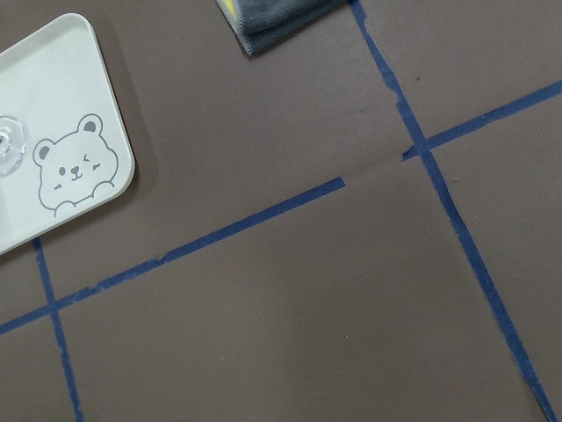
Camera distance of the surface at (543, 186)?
The depth of the surface at (543, 186) is 318 mm.
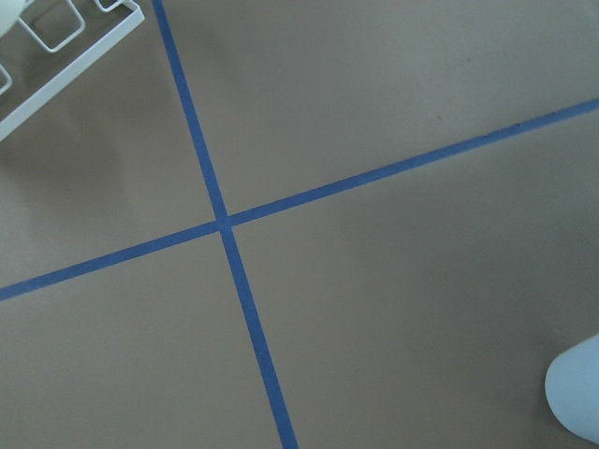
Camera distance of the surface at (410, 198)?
The depth of the surface at (410, 198) is 354 mm.
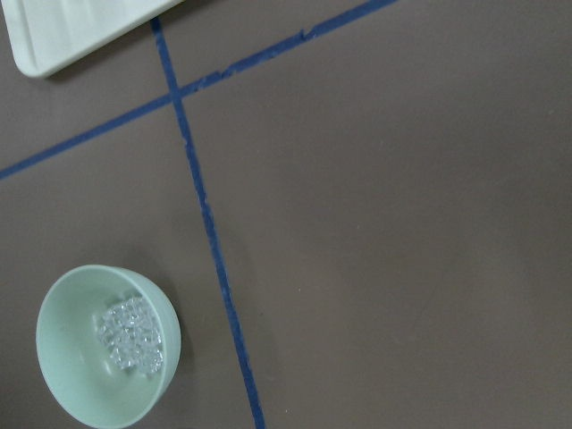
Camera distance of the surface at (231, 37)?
The depth of the surface at (231, 37) is 362 mm.
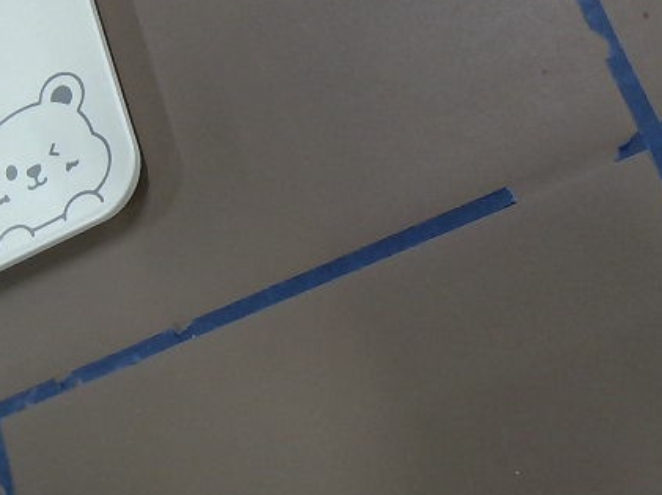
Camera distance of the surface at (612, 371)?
The depth of the surface at (612, 371) is 331 mm.
